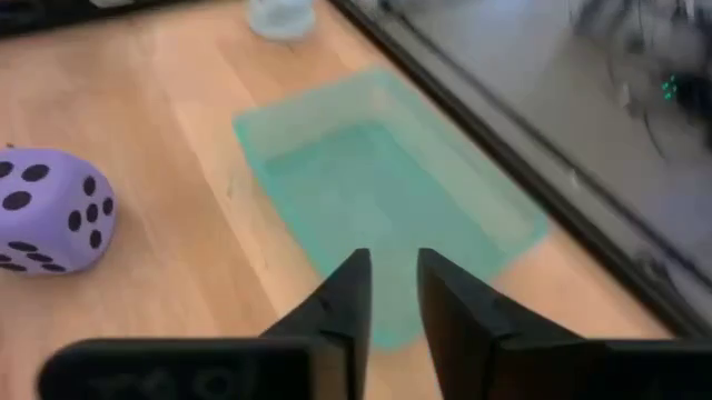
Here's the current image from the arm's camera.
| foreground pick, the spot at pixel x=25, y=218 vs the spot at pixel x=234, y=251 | the spot at pixel x=25, y=218 |
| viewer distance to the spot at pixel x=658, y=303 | 34.8 cm |
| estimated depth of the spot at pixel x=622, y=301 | 35.2 cm |
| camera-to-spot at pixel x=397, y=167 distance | 41.4 cm |
